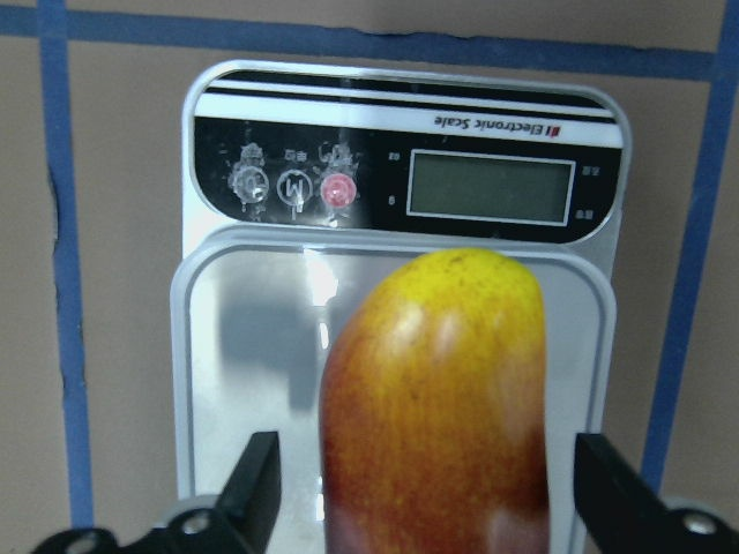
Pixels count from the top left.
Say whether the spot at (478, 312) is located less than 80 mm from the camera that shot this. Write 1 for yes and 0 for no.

0

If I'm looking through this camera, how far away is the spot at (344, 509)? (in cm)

13.1 cm

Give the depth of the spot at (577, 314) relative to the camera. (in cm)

18.6 cm

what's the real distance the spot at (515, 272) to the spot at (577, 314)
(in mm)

68 mm

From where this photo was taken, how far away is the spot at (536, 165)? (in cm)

18.4 cm

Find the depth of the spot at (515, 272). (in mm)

130 mm

